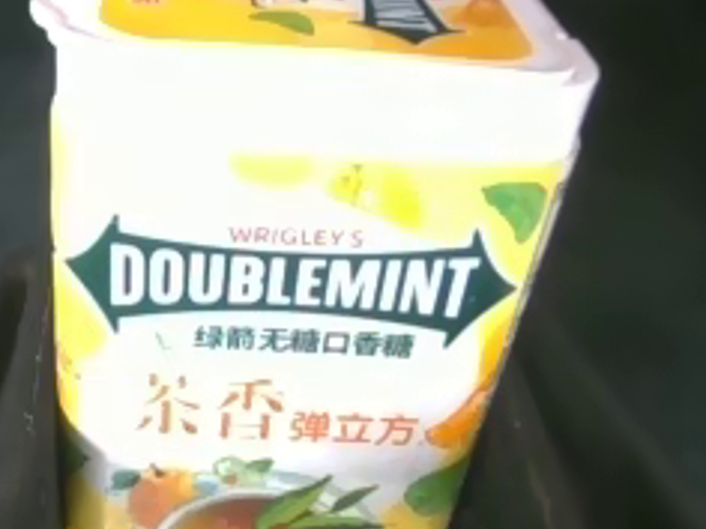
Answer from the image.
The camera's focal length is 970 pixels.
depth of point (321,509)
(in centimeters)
11.2 centimeters.
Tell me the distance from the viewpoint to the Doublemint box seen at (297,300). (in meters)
0.097 meters.
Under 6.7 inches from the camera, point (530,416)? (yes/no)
Yes.
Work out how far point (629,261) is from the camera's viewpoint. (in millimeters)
146 millimeters.
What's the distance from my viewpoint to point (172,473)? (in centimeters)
10.7 centimeters.
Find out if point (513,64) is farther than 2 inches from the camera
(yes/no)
Yes.
